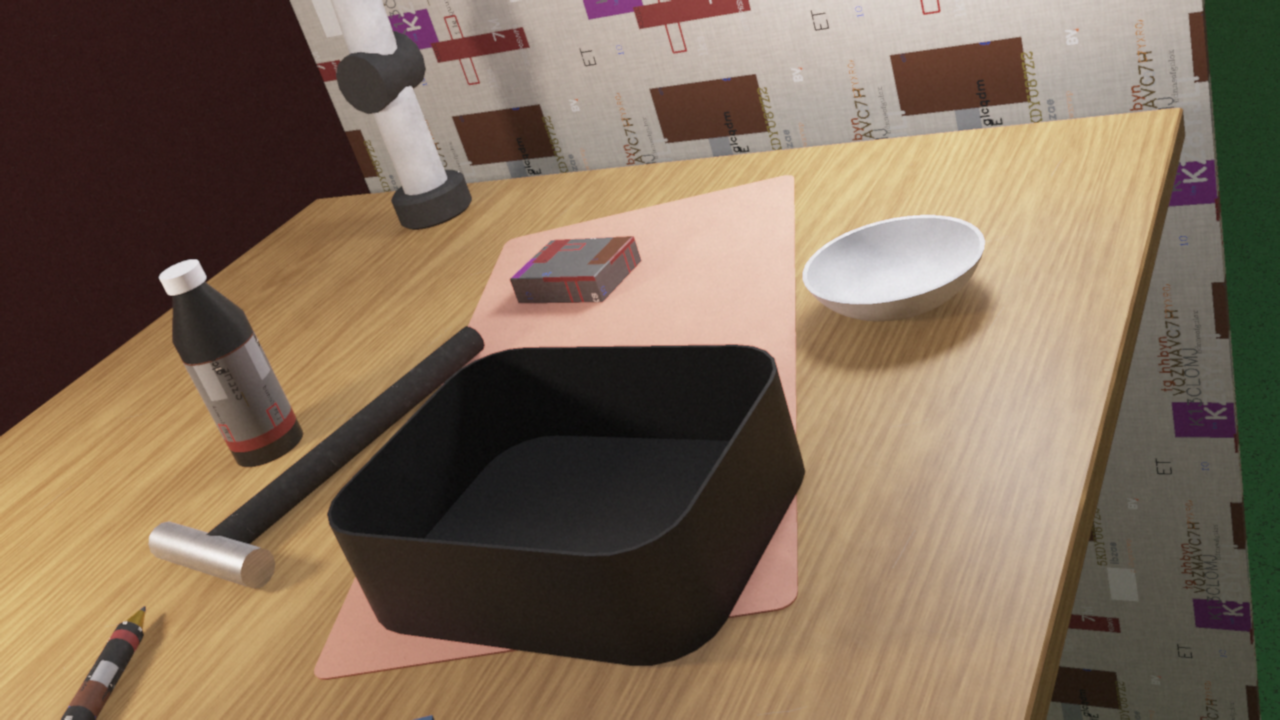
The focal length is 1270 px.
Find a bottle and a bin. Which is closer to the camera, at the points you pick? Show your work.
Bottle: pixel (229, 369), depth ≈ 95.6 cm
Bin: pixel (577, 489), depth ≈ 82.6 cm
Depths: 82.6 < 95.6
Closer to the camera: bin
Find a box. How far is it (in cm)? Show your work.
Location: (576, 270)
Opposite edges: (514, 274), (634, 268)
Span in pixels = sqrt((634 - 514)^2 + (274 - 268)^2) = 120 px
True span ≈ 10.4 cm
Distance = focal length * true span / span in pixels = 1270 * 10.4 / 120 = 110.1 cm
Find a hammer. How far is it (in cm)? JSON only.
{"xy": [306, 475], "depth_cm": 91.4}
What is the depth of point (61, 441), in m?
1.148
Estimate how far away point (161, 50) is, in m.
3.133
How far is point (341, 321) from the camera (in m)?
1.202
